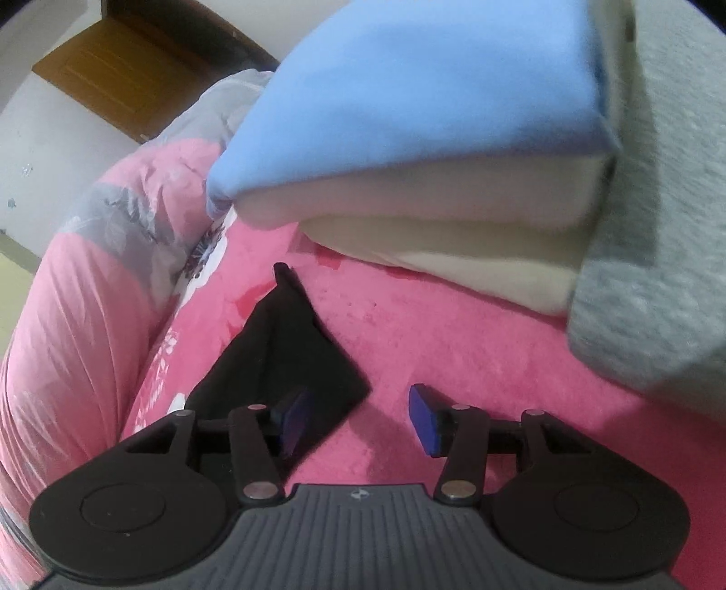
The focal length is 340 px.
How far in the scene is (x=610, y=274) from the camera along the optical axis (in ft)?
0.216

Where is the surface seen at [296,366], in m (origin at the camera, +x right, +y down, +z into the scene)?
(-0.041, 0.033, 0.200)

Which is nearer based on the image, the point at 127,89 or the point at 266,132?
the point at 266,132

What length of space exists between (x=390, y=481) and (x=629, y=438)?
0.102 meters

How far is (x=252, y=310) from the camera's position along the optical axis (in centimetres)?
31.6

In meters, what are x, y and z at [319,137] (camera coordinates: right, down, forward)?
(-0.013, -0.050, 0.088)

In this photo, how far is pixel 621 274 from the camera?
2.50 inches

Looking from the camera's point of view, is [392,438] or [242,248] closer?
[392,438]

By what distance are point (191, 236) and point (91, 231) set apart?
0.195m

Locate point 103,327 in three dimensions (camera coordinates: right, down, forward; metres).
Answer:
(-0.413, 0.026, 0.424)

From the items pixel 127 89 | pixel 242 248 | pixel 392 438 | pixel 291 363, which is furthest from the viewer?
pixel 127 89

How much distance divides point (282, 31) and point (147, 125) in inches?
38.41

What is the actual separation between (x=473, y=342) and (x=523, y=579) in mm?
117

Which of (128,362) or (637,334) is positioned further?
(128,362)

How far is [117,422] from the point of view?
46.6 cm

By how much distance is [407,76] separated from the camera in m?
0.061

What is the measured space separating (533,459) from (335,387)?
0.137 metres

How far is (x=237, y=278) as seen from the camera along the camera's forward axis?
38.4 cm

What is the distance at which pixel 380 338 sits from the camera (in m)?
0.188

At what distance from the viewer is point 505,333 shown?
0.136m

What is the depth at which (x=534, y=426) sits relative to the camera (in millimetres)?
80

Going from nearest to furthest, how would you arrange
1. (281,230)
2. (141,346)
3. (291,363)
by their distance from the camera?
(291,363) < (281,230) < (141,346)

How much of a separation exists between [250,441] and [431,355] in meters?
0.103
